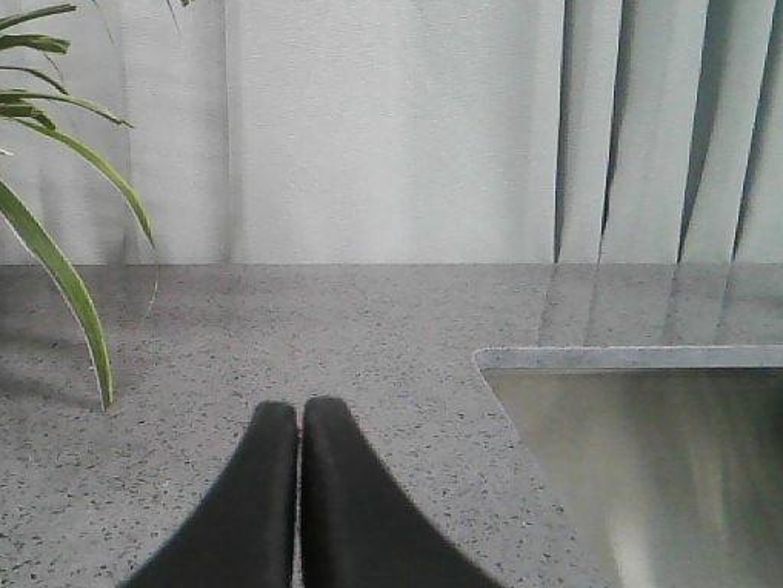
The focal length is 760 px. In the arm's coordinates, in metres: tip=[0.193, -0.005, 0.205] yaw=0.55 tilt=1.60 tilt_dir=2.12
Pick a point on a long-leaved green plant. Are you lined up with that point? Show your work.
Long-leaved green plant: pixel (11, 93)
Where the gripper would land if lowered vertically: below the image
Error right in the image ≈ -0.172 m
Error up in the image ≈ 0.383 m
Image right, in the arm's axes = (cos(yaw), sin(yaw)) = (cos(0.55), sin(0.55)) = (0.853, 0.523)
Image up, in the arm's axes = (-sin(yaw), cos(yaw)) = (-0.523, 0.853)
Move = error right × image right + error up × image up = -0.172 × (0.853, 0.523) + 0.383 × (-0.523, 0.853) = (-0.347, 0.237) m
Goal = tip + move = (0.193, -0.005) + (-0.347, 0.237) = (-0.154, 0.232) m
Length of the move = √((-0.347)² + 0.237²) = 0.420 m
Lined up (within 0.02 m)? 0.420 ≥ 0.02, so no
